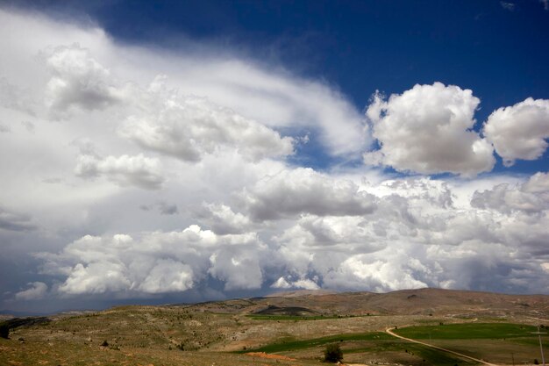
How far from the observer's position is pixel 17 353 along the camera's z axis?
3462cm

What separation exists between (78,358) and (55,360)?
7.39 feet

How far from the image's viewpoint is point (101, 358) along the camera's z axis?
1487 inches

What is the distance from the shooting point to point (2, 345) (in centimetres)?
3678

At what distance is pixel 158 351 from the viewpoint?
5688 cm

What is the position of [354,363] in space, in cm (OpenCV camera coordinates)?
(1487, 3347, 7425)

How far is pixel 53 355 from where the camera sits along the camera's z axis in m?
36.5

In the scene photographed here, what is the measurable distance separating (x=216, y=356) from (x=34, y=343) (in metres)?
24.8

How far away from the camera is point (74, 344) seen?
4656 centimetres

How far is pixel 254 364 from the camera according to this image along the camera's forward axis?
50531mm

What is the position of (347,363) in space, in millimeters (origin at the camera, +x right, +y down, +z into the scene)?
(13466, 33221, 73688)

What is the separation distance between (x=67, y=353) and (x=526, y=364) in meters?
83.9

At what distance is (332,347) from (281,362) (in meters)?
20.8

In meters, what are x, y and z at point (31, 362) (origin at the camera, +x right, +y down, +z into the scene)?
(-19.42, 14.35, 31.98)

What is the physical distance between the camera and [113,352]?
43.9 metres

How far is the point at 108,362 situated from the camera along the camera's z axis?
36344 millimetres
